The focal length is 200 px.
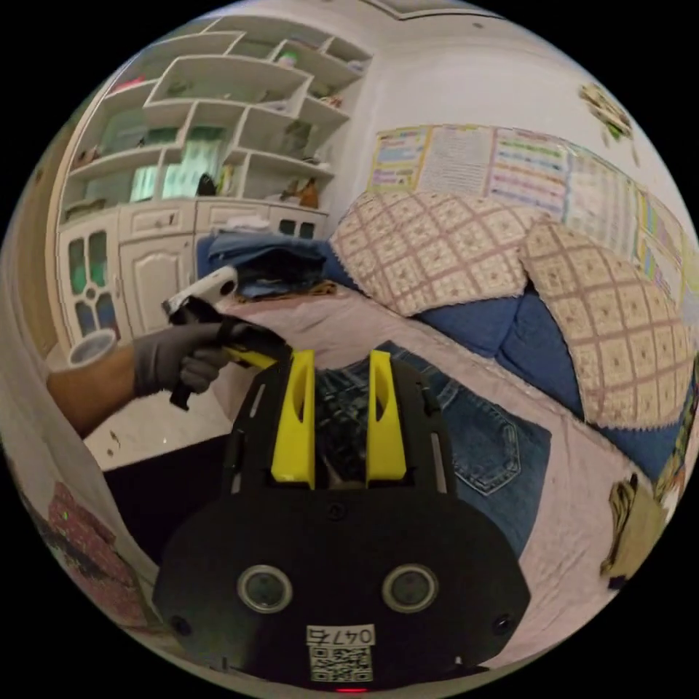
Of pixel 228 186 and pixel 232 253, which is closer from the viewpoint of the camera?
pixel 232 253

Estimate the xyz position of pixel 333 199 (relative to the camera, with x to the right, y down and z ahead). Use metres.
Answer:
(-0.162, -1.700, 1.914)

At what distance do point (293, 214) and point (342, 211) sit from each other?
535 millimetres

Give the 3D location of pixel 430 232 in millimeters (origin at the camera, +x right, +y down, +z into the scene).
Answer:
(462, -669, 986)

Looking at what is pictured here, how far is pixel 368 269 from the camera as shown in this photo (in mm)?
1197

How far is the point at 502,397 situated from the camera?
0.607 m

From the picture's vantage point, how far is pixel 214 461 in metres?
0.268

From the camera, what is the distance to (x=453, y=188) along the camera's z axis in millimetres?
1231

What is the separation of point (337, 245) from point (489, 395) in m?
1.333

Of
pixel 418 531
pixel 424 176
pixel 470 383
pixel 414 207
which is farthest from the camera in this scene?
pixel 424 176

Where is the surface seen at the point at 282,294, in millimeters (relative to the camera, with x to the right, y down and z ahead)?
(-348, -305, 1032)

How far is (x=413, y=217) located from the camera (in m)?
1.064

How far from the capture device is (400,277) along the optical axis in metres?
1.068

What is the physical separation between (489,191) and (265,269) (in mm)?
1711

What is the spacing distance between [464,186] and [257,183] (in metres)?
2.020

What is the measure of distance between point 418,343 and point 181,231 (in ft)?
6.540

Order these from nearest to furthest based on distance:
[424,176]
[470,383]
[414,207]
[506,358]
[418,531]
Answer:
1. [418,531]
2. [470,383]
3. [506,358]
4. [414,207]
5. [424,176]

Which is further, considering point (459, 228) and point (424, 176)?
point (424, 176)

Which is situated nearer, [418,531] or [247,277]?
[418,531]

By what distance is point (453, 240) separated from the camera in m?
0.909

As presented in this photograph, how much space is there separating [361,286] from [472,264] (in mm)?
660

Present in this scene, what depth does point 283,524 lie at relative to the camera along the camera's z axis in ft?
0.134

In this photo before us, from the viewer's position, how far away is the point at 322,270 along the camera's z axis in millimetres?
1123
